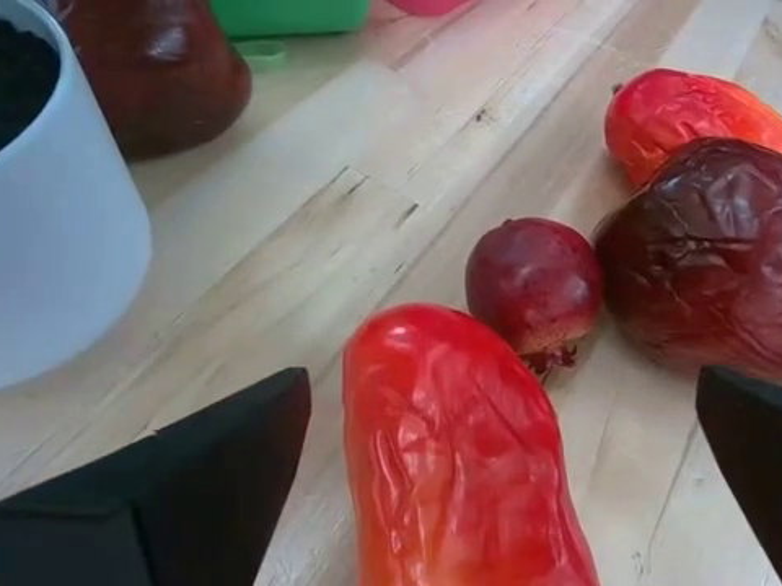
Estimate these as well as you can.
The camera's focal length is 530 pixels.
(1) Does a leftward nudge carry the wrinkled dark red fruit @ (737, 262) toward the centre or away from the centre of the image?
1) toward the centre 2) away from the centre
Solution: 1
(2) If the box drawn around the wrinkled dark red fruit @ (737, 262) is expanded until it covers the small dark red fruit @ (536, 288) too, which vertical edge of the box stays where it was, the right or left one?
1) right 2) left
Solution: 1
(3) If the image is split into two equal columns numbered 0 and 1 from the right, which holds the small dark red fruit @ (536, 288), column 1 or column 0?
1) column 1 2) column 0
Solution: 2
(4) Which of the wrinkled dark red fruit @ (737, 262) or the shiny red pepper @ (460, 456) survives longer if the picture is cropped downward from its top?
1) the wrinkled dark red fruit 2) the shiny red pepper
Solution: 2
